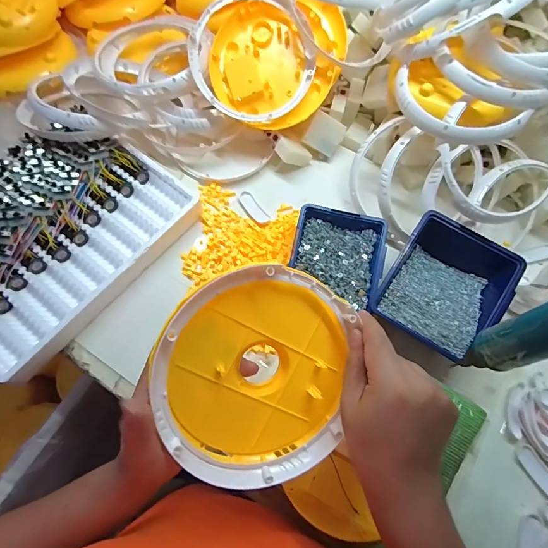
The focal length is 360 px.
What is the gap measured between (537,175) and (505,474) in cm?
41.9

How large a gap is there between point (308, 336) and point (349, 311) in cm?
4.3

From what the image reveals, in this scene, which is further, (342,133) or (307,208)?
(342,133)

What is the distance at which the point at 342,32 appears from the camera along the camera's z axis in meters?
0.58

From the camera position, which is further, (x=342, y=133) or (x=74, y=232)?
(x=342, y=133)

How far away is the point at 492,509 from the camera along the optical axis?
1.348ft

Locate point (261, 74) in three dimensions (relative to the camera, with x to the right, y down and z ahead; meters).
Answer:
(-0.018, -0.303, 0.566)

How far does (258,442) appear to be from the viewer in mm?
321

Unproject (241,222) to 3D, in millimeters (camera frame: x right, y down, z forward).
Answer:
(-49, -77, 556)

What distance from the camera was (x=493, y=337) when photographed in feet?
0.88

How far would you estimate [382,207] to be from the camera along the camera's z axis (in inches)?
20.67

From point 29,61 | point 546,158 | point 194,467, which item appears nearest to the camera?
point 194,467

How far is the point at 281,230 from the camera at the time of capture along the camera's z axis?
54.7 centimetres

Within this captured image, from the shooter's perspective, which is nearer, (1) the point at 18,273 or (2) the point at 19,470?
(1) the point at 18,273

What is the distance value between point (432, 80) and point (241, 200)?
315 millimetres

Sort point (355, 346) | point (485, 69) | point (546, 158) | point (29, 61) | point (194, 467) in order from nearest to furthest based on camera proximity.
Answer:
point (194, 467) → point (355, 346) → point (485, 69) → point (546, 158) → point (29, 61)

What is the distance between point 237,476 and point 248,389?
0.07 m

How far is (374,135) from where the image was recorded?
0.54 meters

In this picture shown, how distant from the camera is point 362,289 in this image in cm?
48.0

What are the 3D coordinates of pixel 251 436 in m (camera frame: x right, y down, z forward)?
(-0.019, 0.148, 0.318)

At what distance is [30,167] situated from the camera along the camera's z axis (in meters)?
0.53

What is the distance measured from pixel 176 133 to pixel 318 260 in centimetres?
33.9

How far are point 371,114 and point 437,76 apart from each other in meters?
0.13
